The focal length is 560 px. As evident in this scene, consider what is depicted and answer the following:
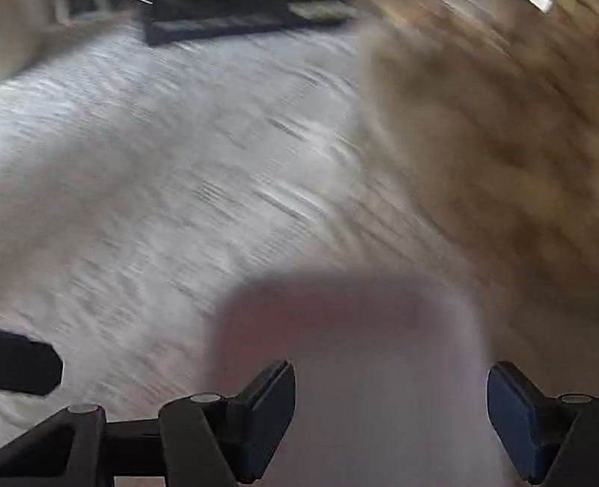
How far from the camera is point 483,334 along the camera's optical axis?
28.6cm

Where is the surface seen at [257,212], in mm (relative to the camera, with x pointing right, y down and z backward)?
(-28, -20, -370)

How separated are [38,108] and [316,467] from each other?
46.1 centimetres

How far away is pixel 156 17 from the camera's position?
0.492 m

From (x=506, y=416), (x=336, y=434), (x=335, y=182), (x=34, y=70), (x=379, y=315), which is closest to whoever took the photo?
(x=506, y=416)

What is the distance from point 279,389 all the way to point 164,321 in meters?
0.214

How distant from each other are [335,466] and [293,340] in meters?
0.076

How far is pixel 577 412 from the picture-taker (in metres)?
0.086

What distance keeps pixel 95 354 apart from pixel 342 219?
0.573 feet

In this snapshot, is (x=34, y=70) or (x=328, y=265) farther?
(x=34, y=70)

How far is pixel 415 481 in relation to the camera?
0.237m

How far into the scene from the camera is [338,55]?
0.486 m

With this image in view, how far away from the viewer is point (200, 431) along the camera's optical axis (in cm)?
8.6

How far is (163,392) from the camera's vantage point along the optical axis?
289 millimetres

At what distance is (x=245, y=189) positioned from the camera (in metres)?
0.387

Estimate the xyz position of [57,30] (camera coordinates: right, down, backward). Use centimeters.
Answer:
(-33.0, -27.5, -65.6)

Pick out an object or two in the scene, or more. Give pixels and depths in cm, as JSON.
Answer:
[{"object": "white rectangular dish", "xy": [368, 409], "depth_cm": 26.8}]

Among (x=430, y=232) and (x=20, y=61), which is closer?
(x=430, y=232)
